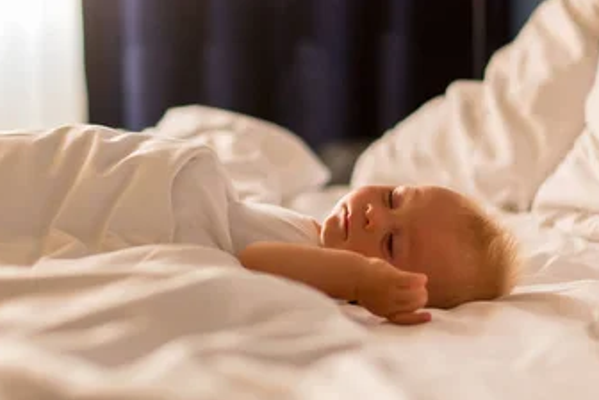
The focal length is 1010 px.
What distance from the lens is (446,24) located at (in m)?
3.65

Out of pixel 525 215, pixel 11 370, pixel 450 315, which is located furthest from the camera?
pixel 525 215

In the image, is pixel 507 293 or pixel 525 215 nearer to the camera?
pixel 507 293

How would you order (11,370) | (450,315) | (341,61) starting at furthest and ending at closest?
(341,61), (450,315), (11,370)

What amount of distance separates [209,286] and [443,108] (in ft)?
5.13

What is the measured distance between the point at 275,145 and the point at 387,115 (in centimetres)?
112

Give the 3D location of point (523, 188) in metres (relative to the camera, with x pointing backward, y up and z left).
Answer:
(-2.11, 0.02, -0.47)

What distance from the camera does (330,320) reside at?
105 cm

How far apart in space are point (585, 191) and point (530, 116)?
370 mm

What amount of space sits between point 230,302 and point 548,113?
1.31 meters

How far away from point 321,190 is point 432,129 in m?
0.38

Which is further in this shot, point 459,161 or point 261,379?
point 459,161

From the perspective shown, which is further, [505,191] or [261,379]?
[505,191]

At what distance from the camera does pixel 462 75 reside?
3665 mm

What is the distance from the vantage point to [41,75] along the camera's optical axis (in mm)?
3543

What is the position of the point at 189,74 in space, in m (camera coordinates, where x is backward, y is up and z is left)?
(-3.55, 0.45, 0.39)

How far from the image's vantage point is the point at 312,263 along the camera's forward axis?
1304 mm

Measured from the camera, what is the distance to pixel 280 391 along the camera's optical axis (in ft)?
2.75

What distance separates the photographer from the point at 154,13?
346 cm

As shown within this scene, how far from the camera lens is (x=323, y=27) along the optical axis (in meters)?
3.56

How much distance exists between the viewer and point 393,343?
1.11 m

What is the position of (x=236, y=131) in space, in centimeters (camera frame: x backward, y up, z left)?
(-256, 17, 16)

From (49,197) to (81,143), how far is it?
93 millimetres
